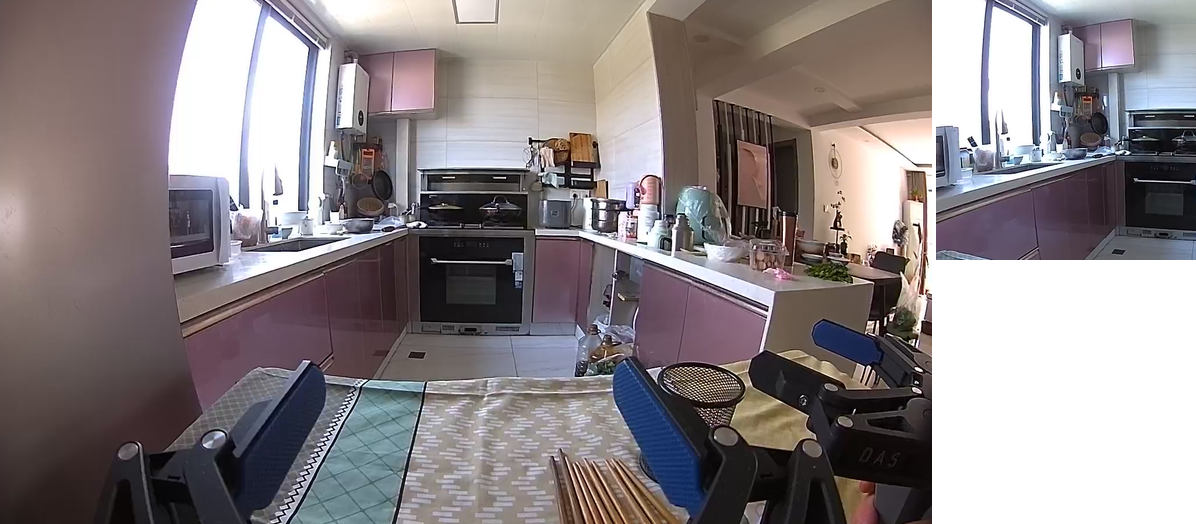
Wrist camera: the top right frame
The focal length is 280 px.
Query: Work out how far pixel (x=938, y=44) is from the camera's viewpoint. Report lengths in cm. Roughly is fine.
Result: 162 cm
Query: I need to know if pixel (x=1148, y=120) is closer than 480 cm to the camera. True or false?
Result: True
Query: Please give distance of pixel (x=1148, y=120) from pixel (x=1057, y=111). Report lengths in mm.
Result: 979 mm
